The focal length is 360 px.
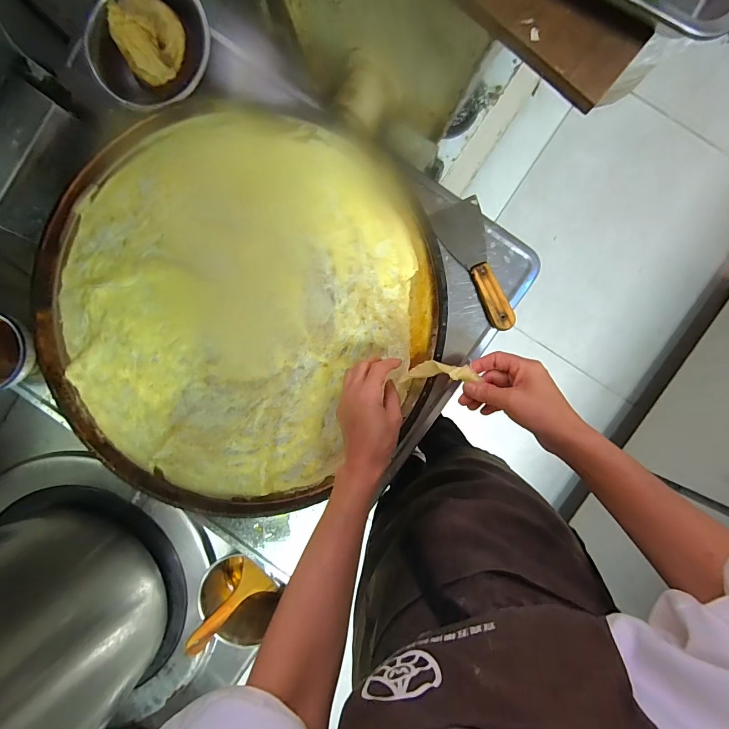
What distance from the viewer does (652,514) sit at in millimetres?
283

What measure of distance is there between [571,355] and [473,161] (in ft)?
2.358

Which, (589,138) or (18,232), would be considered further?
(589,138)

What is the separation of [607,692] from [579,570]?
24.8 centimetres

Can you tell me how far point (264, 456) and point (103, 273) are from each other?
0.336 metres

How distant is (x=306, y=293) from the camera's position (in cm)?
49.2

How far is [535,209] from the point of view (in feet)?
3.981

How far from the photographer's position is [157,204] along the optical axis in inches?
20.06

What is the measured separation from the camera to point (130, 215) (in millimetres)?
495

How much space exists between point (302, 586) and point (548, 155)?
4.584ft

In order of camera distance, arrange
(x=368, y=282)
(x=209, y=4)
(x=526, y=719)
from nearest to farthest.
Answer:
1. (x=526, y=719)
2. (x=368, y=282)
3. (x=209, y=4)

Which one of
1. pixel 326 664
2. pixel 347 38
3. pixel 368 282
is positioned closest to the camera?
pixel 326 664

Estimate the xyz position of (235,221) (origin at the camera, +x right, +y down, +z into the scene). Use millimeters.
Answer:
(-183, -203, 515)

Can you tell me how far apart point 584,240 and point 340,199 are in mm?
1091

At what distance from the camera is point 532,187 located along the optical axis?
119.7cm

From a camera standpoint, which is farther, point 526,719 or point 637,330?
point 637,330

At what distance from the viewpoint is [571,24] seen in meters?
0.351

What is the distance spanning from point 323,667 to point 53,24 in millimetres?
927

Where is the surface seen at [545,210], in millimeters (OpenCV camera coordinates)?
(607, -514, 1218)

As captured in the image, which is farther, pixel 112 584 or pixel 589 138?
pixel 589 138

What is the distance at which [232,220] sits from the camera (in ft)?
1.691

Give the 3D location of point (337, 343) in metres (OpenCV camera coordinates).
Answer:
(-0.036, -0.028, 0.485)

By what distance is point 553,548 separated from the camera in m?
0.430
